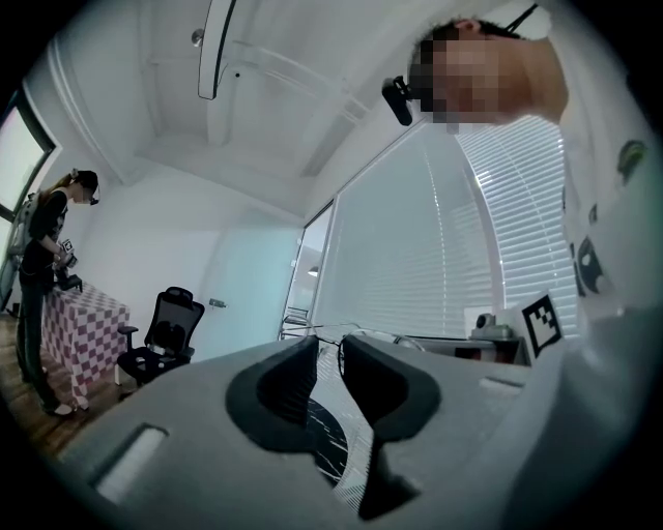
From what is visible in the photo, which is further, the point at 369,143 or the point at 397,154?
the point at 369,143

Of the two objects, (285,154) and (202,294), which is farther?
(285,154)

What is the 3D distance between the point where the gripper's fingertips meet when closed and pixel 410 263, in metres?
0.575

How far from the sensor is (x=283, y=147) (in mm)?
2165

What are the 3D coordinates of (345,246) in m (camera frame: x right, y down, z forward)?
(0.092, -0.110, 1.067)

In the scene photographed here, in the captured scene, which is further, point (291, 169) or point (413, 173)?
point (291, 169)

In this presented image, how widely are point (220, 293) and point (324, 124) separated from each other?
262.6 cm

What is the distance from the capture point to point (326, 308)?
102.0 cm

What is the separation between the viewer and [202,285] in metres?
1.555

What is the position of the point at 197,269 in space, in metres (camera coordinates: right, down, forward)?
(-1.641, 0.085, 1.559)

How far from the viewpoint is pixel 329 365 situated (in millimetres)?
779

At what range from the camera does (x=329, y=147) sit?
211.9 cm

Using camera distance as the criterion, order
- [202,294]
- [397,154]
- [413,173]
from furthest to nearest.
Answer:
1. [202,294]
2. [397,154]
3. [413,173]

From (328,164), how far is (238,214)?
5.167ft

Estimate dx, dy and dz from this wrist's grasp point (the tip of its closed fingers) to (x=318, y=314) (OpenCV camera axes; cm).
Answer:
(-10.6, 31.8, 97.9)

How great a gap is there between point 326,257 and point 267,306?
115.1 centimetres

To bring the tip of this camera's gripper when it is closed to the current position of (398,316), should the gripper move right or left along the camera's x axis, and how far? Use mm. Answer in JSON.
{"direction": "right", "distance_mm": 248}

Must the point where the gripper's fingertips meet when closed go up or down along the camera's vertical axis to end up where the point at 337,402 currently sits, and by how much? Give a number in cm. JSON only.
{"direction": "down", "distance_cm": 64.3}

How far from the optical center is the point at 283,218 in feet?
7.327

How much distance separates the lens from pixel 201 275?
5.155 feet

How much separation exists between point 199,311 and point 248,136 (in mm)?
2646

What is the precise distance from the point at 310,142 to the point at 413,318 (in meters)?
2.657

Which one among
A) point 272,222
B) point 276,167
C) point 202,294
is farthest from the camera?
point 276,167

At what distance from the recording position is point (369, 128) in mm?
1365

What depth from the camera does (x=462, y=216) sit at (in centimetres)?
44.3

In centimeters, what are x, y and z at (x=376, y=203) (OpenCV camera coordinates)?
(27.4, -36.8, 91.3)

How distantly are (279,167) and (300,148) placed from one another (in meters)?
0.527
